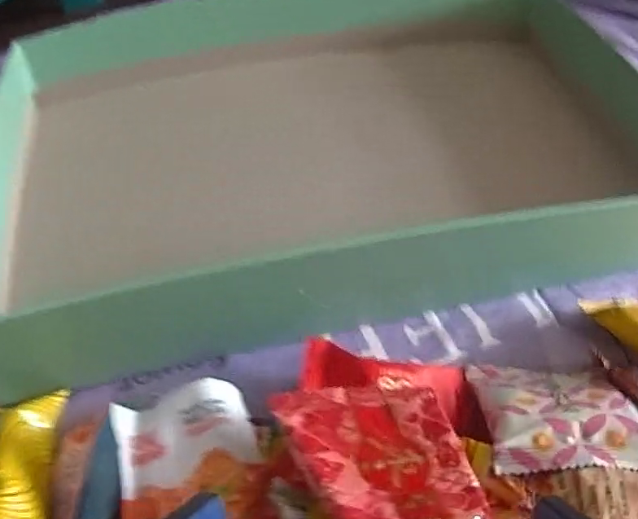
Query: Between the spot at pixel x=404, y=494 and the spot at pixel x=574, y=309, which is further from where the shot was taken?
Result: spot at pixel x=574, y=309
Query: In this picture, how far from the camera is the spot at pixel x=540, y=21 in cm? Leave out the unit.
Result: 42
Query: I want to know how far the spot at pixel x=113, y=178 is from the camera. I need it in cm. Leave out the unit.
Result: 34
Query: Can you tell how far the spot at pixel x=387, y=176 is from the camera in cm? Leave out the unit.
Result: 33
